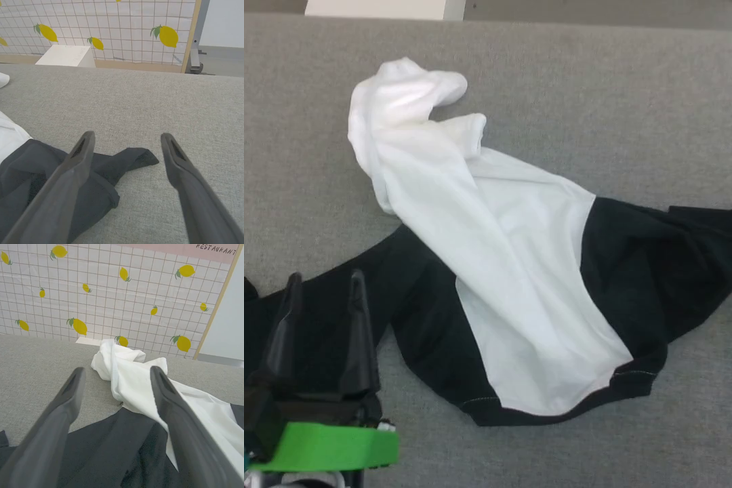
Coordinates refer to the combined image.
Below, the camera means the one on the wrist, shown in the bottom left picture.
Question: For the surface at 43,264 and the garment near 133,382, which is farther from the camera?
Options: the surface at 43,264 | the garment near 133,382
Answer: the surface at 43,264

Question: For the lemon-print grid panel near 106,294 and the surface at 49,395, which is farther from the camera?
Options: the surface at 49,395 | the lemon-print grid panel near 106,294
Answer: the lemon-print grid panel near 106,294

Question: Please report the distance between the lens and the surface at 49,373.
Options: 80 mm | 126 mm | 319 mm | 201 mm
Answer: 319 mm

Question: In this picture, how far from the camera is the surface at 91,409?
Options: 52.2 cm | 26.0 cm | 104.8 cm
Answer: 26.0 cm

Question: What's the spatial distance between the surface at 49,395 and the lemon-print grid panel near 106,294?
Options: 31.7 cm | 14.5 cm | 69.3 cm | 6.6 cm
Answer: 69.3 cm

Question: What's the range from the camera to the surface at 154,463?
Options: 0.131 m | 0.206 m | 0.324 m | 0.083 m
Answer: 0.206 m

